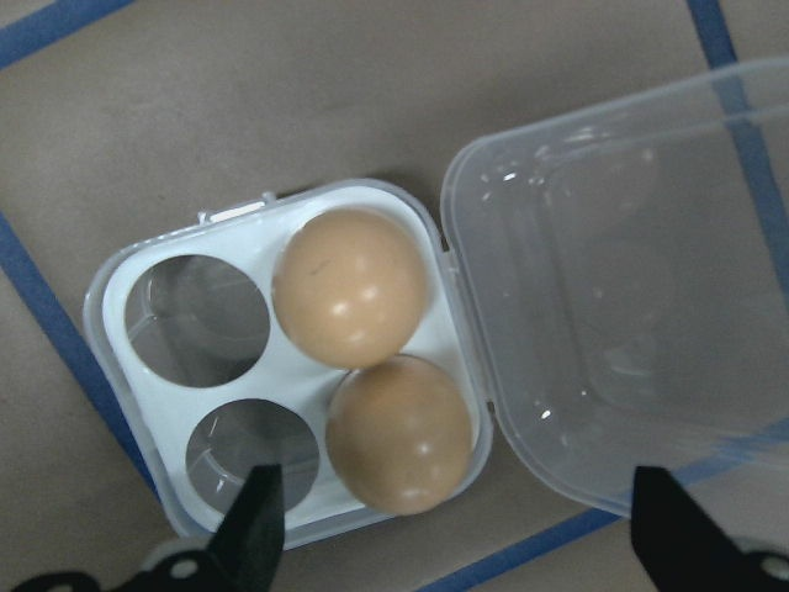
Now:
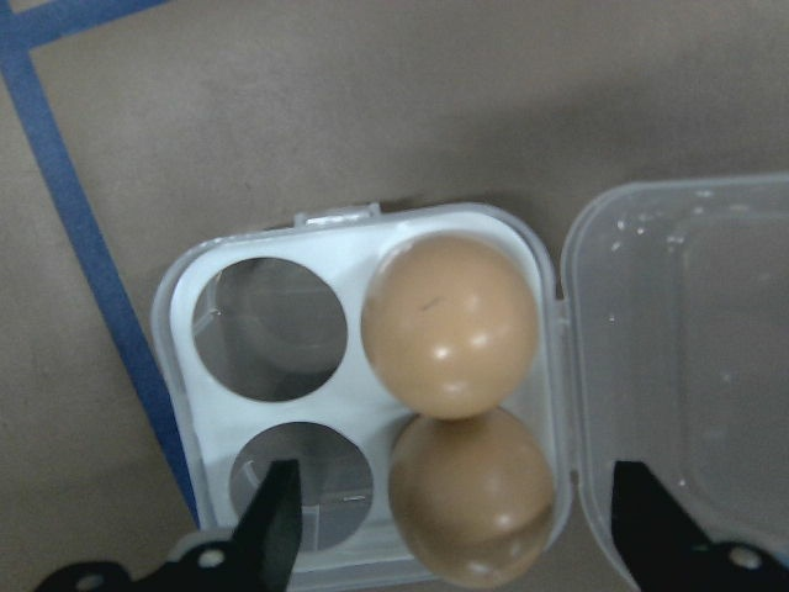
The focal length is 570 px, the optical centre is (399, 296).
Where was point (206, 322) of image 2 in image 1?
[143, 326]
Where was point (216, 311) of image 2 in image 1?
[152, 316]
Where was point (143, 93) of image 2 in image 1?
[49, 126]
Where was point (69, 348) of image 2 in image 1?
[21, 373]
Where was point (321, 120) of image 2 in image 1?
[217, 126]
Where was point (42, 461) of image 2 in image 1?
[14, 483]
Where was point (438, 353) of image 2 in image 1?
[335, 310]
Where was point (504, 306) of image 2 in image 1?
[387, 262]
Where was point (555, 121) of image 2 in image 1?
[429, 96]
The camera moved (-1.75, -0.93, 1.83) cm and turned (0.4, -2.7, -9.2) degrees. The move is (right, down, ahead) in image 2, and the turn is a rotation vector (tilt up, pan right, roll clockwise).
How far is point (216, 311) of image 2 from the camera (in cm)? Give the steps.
Match in image 1: (152, 316)
Lens distortion: small
With the camera's turn undone = (152, 316) rotated by (-0.4, 2.7, 9.2) degrees = (183, 283)
Shift in x = 183 − 216 = -33 px
Pixels from centre = 183 − 399 = -216 px
Depth = (focal length × move right − pixels from centre × move ahead) ÷ shift = (570 × (-1.75) − (-216) × 1.83) ÷ (-33) = (-997.5 − (-395.28)) ÷ (-33) = -602.22 ÷ (-33) = 18.2 cm
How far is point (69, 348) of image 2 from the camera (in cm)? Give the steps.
Match in image 1: (21, 373)
Lens distortion: small
With the camera's turn undone = (21, 373) rotated by (-0.4, 2.7, 9.2) degrees = (51, 317)
Shift in y = 317 − 348 = -31 px
Pixels from centre = 317 − 296 = 21 px
Depth = (focal length × move down − pixels from centre × move ahead) ÷ shift = (570 × (-0.93) − 21 × 1.83) ÷ (-31) = (-530.1 − 38.43) ÷ (-31) = -568.53 ÷ (-31) = 18.3 cm
